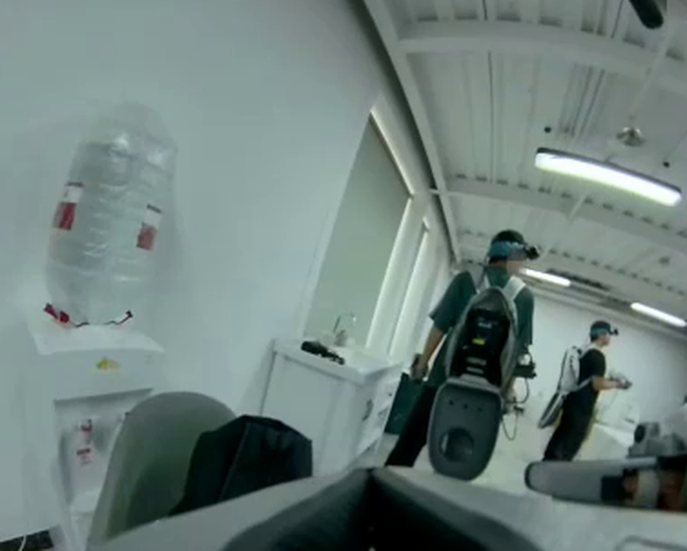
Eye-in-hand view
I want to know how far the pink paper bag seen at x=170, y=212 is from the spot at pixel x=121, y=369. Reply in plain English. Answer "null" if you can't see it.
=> null
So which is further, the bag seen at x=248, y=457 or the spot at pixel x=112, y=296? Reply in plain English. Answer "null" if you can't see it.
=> The spot at pixel x=112, y=296.
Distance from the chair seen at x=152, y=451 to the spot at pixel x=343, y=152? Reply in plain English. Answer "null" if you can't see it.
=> I get 180.0 cm.
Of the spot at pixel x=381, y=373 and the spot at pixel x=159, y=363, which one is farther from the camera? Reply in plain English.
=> I'd go with the spot at pixel x=381, y=373.
